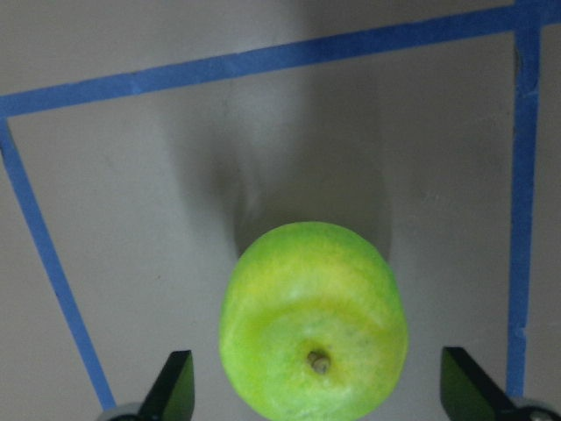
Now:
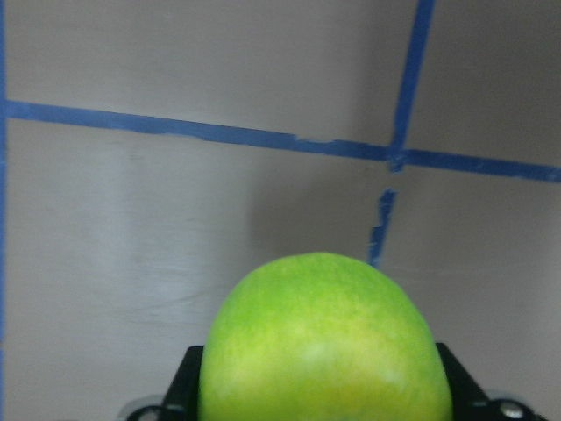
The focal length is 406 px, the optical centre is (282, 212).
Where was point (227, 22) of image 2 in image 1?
out of view
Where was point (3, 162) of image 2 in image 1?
[538, 92]
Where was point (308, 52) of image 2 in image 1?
out of view
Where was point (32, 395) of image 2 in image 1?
[545, 383]
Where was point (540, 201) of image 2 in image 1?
out of view
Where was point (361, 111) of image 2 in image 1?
out of view
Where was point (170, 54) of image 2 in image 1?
out of view
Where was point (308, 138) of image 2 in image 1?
out of view
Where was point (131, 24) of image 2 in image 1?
out of view
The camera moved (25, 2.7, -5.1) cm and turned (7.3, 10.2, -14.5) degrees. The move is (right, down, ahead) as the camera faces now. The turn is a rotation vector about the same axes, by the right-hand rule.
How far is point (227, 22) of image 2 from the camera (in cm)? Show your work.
Same point in image 1: out of view, so can't triangulate
Depth by eye ≈ 23.0 cm
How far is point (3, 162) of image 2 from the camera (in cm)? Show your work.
Same point in image 1: (538, 92)
Lens distortion: small
Without the rotation = (538, 92) rotated by (-7.3, -10.2, 14.5) degrees = (456, 206)
Parallax in x = 456 - 3 = 453 px
Pixels from centre = 456 - 282 = 174 px
Depth = (focal length * move right - pixels from centre * move ahead) / parallax = (406 * 25 - 174 * (-5.1)) / 453 = (10150 - (-887.4)) / 453 = 11037.4 / 453 = 24.4 cm
